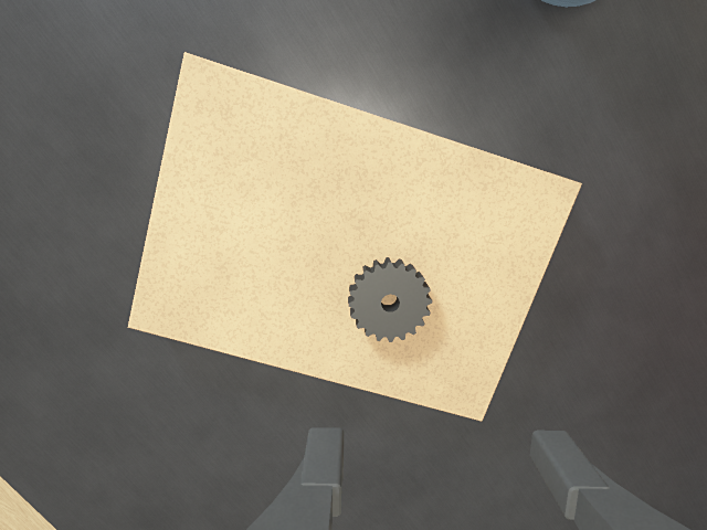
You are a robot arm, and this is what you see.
What is the depth value of the box at [324, 213], in inches? Leave out the unit.

10.9

need distance the gear at [394, 313] to the box at [324, 213]
Measure in inches. Leave out the unit.

3.0

Which is closest to the camera between the gear at [394, 313] and the point at [609, 331]?

gear at [394, 313]

How far away does the point at [43, 248] sit from the point where this was shot, in inches? Leave out the unit.

12.4

What's the depth to the point at [373, 422], in inches? Leave out the unit.

14.0

Give me the range from the camera to the point at [116, 367]. Measure in inches. Leave out the unit.

13.3

